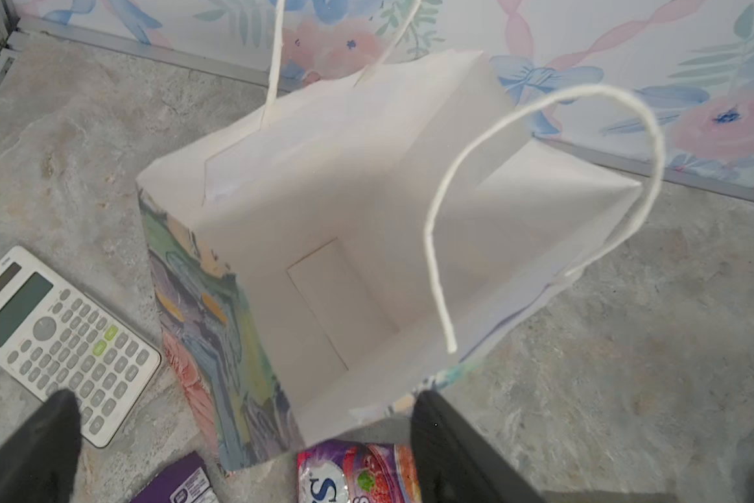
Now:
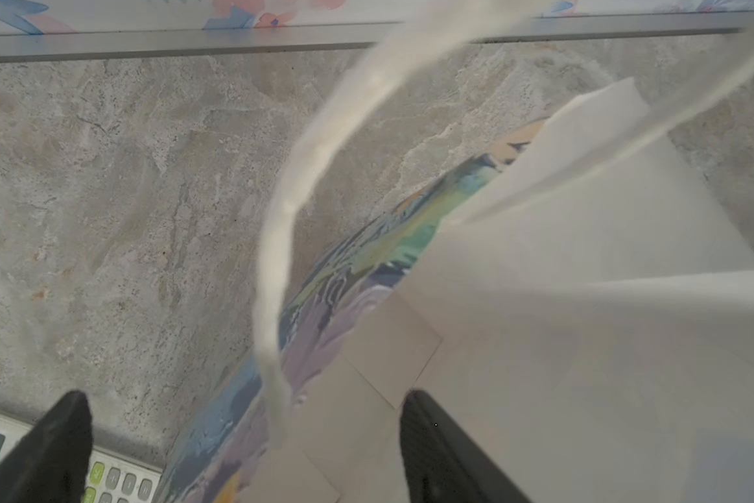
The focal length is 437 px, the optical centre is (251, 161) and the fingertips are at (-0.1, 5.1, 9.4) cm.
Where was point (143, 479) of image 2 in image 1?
[143, 349]
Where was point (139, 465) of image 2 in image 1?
[142, 339]
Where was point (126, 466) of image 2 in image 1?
[132, 336]
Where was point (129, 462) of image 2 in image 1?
[135, 334]
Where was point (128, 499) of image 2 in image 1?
[128, 359]
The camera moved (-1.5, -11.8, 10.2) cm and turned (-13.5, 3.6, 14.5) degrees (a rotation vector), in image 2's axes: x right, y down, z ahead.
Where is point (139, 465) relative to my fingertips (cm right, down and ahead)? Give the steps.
Match in image 1: (142, 339)
Lens distortion: small
Corrected for the turn = (142, 339) rotated by (13.5, -3.6, -14.5) degrees = (154, 253)
Shift in y = 253 − 465 = -212 px
Pixels from centre = 253 − 161 = 92 px
Depth = (focal length × move down − pixels from centre × move ahead) / shift = (437 × (-11.8) − 92 × 10.2) / (-212) = (-5156.6 − 938.4) / (-212) = -6095 / (-212) = 28.8 cm
Right of the camera ≈ -7.4 cm
Down from the camera ≈ 18.7 cm
From the fingertips = (right, down, depth) − fingertips = (-7.4, 18.7, 28.8) − (-0.1, 5.1, 9.4) = (-7.3, 13.6, 19.4) cm
Between the fingers? no
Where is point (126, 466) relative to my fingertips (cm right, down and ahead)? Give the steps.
Match in image 1: (132, 336)
Lens distortion: small
Corrected for the turn = (132, 336) rotated by (13.5, -3.6, -14.5) degrees = (144, 253)
Shift in y = 253 − 466 = -213 px
Pixels from centre = 253 − 161 = 92 px
Depth = (focal length × move down − pixels from centre × move ahead) / shift = (437 × (-11.8) − 92 × 10.2) / (-213) = (-5156.6 − 938.4) / (-213) = -6095 / (-213) = 28.6 cm
Right of the camera ≈ -8.2 cm
Down from the camera ≈ 18.7 cm
From the fingertips = (right, down, depth) − fingertips = (-8.2, 18.7, 28.6) − (-0.1, 5.1, 9.4) = (-8.1, 13.6, 19.2) cm
Between the fingers? no
